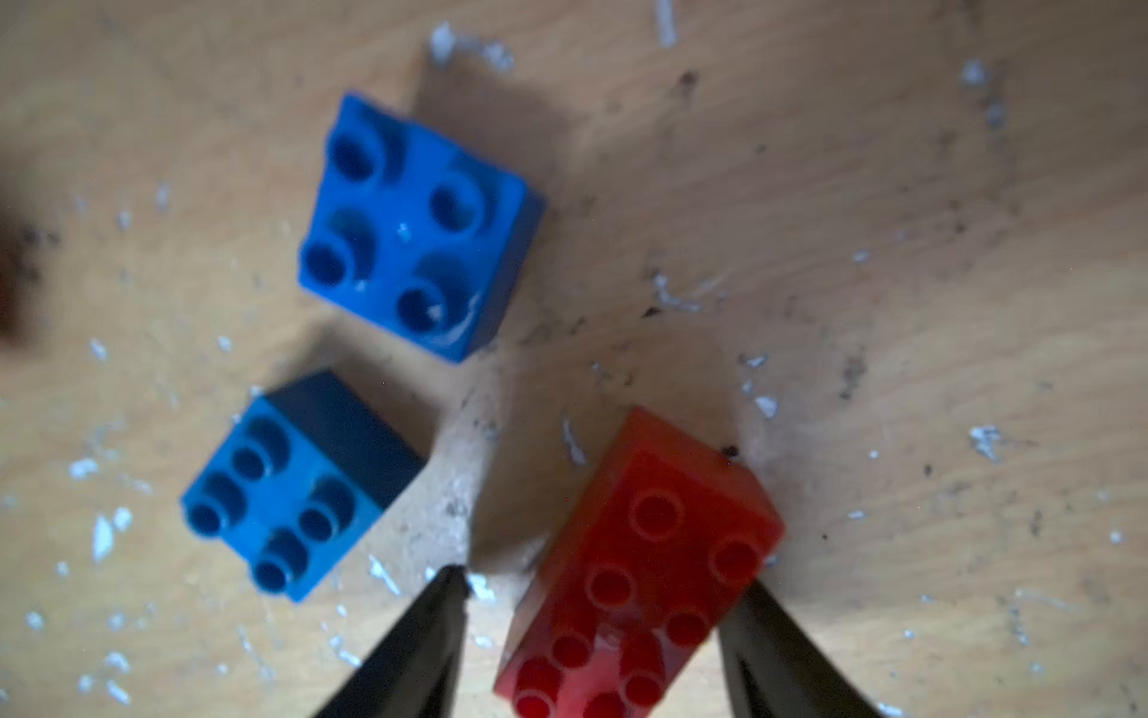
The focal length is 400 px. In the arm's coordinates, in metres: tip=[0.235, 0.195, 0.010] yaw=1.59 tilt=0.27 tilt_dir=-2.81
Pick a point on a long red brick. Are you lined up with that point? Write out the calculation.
Long red brick: at (640, 560)
Going straight down, the gripper lands at: (580, 586)
Gap right in the image: about 0.011 m
Gap up in the image: about 0.022 m
Image right, in the arm's axes = (cos(yaw), sin(yaw)) = (cos(1.59), sin(1.59)) = (-0.019, 1.000)
Image up, in the arm's axes = (-sin(yaw), cos(yaw)) = (-1.000, -0.019)
Move = gap right * image right + gap up * image up = 0.011 * (-0.019, 1.000) + 0.022 * (-1.000, -0.019) = (-0.022, 0.011) m
New position = tip + move = (0.235, 0.195) + (-0.022, 0.011) = (0.213, 0.206) m
Length of the move = sqrt((-0.022)^2 + 0.011^2) = 0.025 m
Lined up (within 0.02 m)? 0.025 >= 0.02, so no
